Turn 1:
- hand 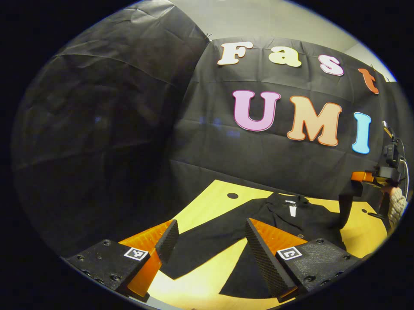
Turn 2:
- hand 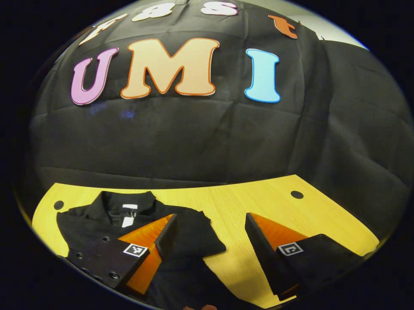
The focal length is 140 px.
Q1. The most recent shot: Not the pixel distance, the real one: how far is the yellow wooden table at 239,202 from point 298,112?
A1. 46.3 centimetres

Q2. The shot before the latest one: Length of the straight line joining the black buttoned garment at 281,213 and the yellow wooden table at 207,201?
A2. 31.2 centimetres

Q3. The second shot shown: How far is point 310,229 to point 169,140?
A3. 57.0 centimetres

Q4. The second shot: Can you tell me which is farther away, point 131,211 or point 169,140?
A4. point 169,140

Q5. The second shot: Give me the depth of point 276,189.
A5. 41.7 centimetres

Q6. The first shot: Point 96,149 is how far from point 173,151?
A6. 65.6 centimetres

